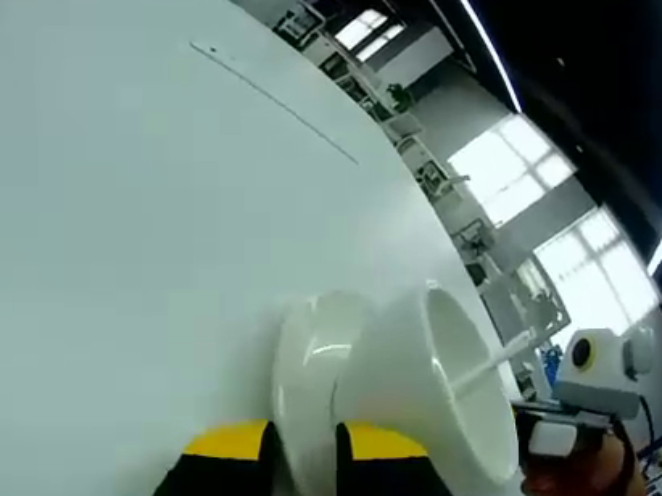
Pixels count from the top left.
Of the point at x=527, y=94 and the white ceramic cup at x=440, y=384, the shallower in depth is the white ceramic cup at x=440, y=384.
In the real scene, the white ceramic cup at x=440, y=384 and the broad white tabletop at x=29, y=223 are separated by 0.15 m, point to point.
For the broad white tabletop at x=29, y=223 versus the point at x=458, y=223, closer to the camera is the broad white tabletop at x=29, y=223.
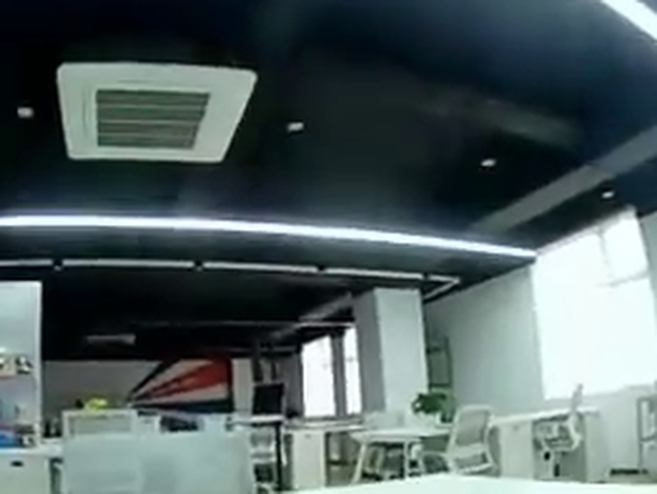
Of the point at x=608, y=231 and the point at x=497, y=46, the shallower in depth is the point at x=497, y=46.
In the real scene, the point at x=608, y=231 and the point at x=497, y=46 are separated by 3.21 m, point to point.
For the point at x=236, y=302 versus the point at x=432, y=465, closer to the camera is the point at x=432, y=465.
